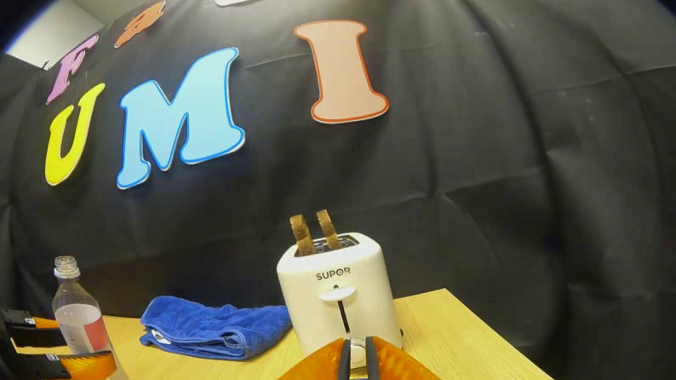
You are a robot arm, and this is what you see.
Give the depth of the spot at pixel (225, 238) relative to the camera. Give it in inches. Looks like 19.9 inches.
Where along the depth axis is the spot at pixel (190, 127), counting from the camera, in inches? Approximately 20.1 inches.
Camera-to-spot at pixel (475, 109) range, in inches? About 19.2 inches from the camera.
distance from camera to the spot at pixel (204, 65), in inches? The depth is 21.1 inches.
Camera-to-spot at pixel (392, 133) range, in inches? 21.6 inches, roughly.
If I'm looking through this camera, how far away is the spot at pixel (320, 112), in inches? Close to 21.5 inches.
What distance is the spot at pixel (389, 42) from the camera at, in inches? It's about 22.8 inches away.
